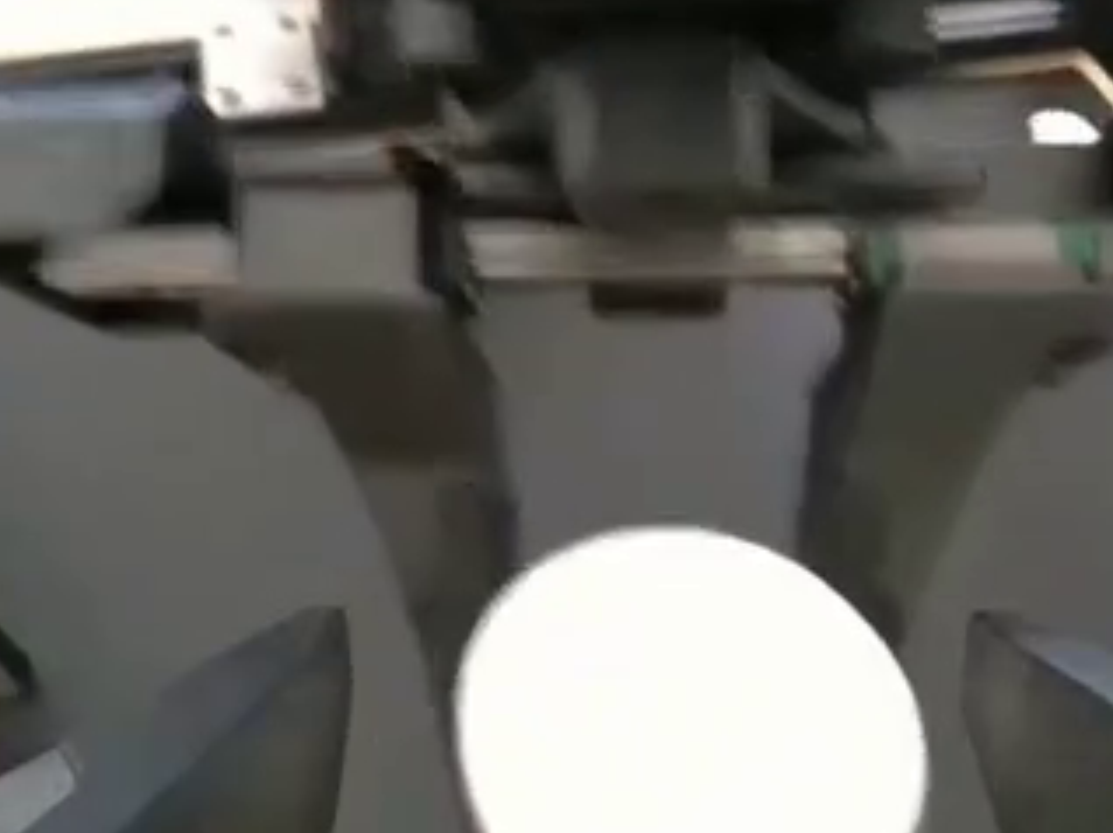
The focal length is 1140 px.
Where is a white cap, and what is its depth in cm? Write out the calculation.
Position in the image: (680, 701)
Opposite edges: (460, 752), (922, 752)
Span in pixels = 922 - 460 = 462 px
Real span ≈ 4.4 cm
Distance = focal length * real span / span in pixels = 1140 * 4.4 / 462 = 10.9 cm
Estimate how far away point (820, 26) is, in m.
0.131
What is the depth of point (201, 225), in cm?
14.3
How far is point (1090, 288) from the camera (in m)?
0.129
